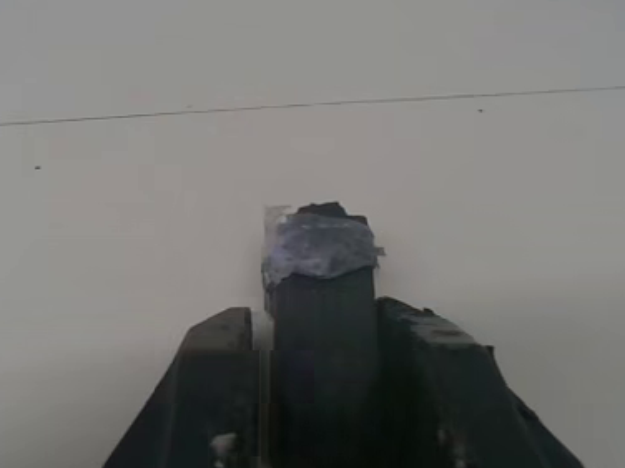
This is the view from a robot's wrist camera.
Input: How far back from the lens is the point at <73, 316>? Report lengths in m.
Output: 0.107
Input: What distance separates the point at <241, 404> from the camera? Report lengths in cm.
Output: 6.9
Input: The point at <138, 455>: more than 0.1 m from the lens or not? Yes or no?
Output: No
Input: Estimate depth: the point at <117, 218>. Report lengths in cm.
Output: 12.1
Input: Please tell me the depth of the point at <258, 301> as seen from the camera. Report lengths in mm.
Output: 111
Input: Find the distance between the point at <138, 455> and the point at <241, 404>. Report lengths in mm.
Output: 12
